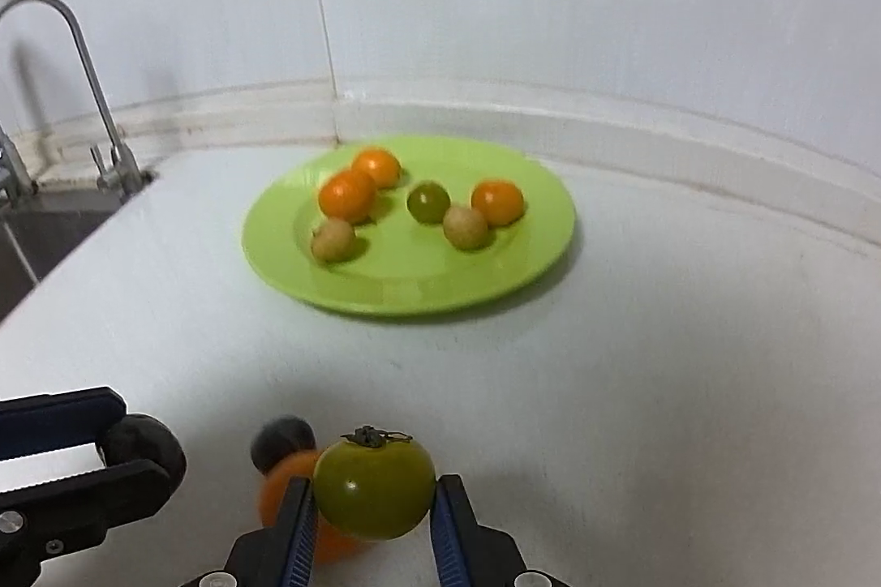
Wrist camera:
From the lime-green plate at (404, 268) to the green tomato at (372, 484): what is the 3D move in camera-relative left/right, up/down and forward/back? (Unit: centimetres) left 1.9 / down 7.9 / back 18.4
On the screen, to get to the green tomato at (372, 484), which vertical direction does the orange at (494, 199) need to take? down
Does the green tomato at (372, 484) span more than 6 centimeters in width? No
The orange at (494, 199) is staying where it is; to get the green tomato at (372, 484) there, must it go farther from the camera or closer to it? farther
